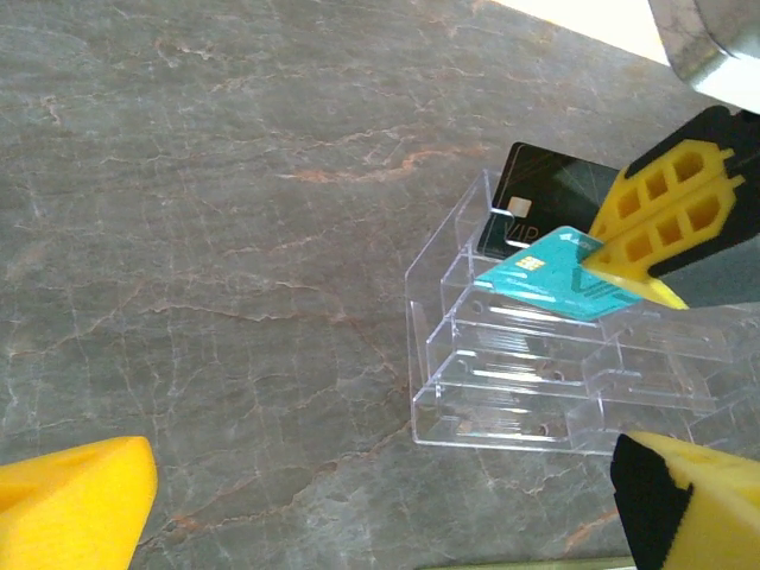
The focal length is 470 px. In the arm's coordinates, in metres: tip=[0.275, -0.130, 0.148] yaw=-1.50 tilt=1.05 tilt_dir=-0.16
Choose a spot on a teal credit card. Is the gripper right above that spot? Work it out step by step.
Teal credit card: at (542, 277)
Spot straight below the gripper: (269, 520)
Error right in the picture ≈ 0.095 m
Error up in the picture ≈ 0.092 m
Picture right, in the arm's axes = (cos(yaw), sin(yaw)) = (cos(-1.50), sin(-1.50)) = (0.071, -0.997)
Picture up, in the arm's axes = (-sin(yaw), cos(yaw)) = (0.997, 0.071)
Move = error right × picture right + error up × picture up = 0.095 × (0.071, -0.997) + 0.092 × (0.997, 0.071) = (0.098, -0.088) m
New position = tip + move = (0.275, -0.130) + (0.098, -0.088) = (0.373, -0.218) m
Distance to move = √(0.098² + (-0.088)²) = 0.132 m
Lined up (within 0.02 m)? 0.132 ≥ 0.02, so no
